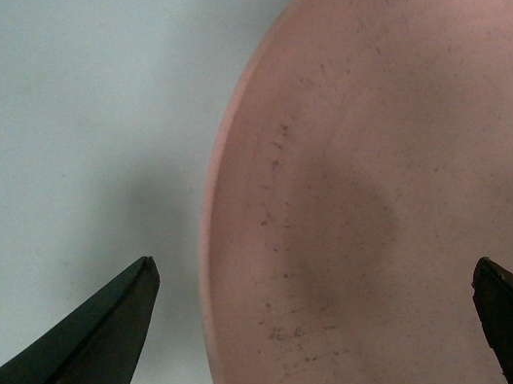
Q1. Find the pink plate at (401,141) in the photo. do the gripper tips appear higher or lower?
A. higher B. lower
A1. B

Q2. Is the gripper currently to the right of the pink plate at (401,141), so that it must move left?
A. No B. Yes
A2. A

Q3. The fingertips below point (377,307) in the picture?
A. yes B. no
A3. B

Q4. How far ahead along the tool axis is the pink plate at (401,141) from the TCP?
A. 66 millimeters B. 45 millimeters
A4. B

